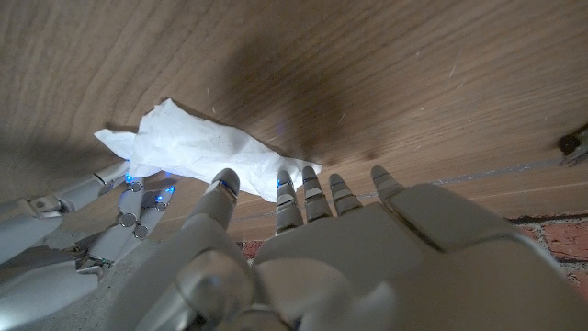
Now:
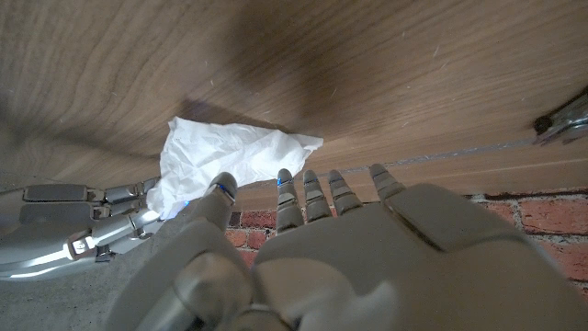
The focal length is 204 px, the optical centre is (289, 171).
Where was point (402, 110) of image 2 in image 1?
[415, 133]
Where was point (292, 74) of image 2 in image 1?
[298, 99]
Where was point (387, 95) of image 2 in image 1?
[399, 117]
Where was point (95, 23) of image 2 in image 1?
[92, 53]
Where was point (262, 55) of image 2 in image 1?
[266, 80]
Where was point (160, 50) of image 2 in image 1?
[160, 78]
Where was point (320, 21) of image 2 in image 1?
[328, 43]
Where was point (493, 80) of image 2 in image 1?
[515, 99]
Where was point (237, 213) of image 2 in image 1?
[239, 244]
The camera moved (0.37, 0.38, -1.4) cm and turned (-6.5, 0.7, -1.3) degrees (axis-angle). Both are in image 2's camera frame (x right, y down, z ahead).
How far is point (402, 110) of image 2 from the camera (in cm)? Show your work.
Match in image 1: (415, 133)
Lens distortion: small
Corrected for the turn = (415, 133) rotated by (6.5, -0.7, 1.3) degrees = (416, 112)
Parallax in x = 416 − 402 = 14 px
Pixels from centre = 416 − 289 = 127 px
Depth = (focal length × move right − pixels from centre × move ahead) / parallax = (204 × 0.37 − 127 × (-1.4)) / 14 = (75.48 − (-177.8)) / 14 = 253.28 / 14 = 18.1 cm
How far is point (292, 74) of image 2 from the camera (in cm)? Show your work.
Match in image 1: (298, 99)
Lens distortion: small, but non-square pixels can throw off triangulation
Estimated depth ≈ 14.9 cm
